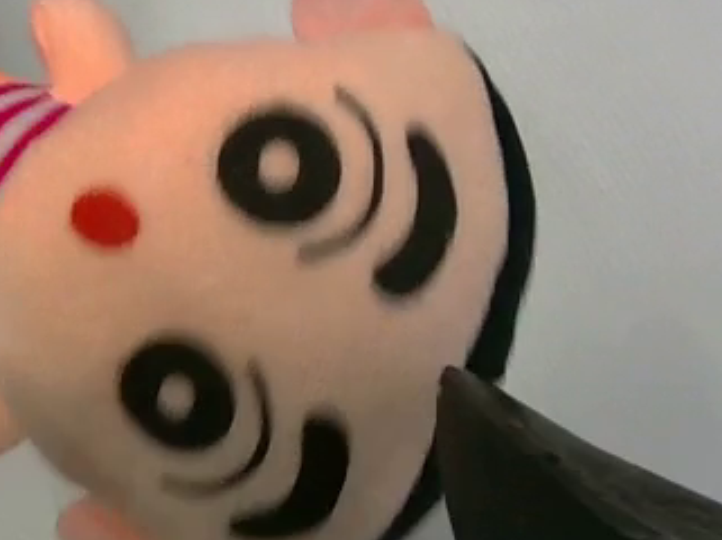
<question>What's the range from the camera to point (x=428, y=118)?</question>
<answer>About 15.6 centimeters.</answer>
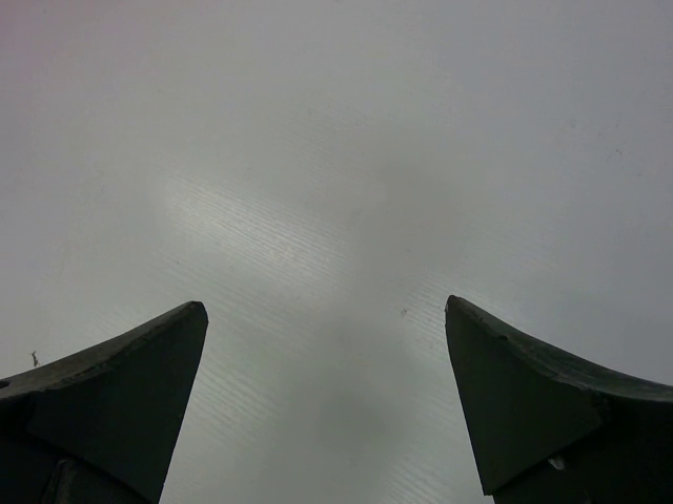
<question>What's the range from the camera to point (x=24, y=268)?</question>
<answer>About 34.3 centimeters.</answer>
